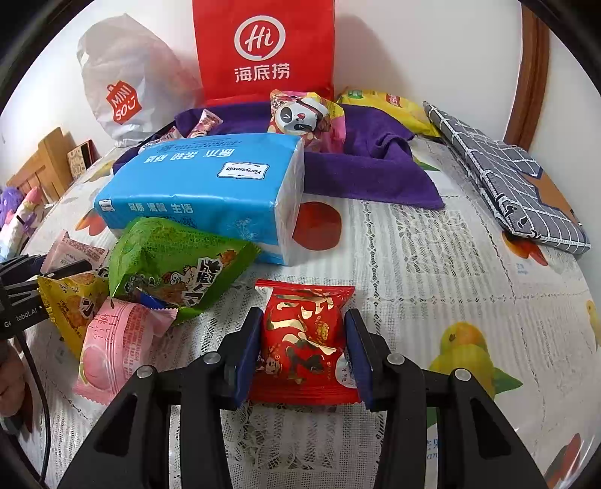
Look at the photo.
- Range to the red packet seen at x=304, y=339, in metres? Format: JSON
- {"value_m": 0.097}
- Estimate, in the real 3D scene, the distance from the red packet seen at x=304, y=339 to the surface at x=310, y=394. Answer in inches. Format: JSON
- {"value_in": 1.0}
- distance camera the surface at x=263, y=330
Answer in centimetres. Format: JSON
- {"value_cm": 10.3}
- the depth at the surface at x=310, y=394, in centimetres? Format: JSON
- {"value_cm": 8.9}
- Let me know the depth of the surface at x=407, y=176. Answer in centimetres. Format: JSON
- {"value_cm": 17.8}
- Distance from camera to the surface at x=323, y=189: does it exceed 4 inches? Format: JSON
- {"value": true}
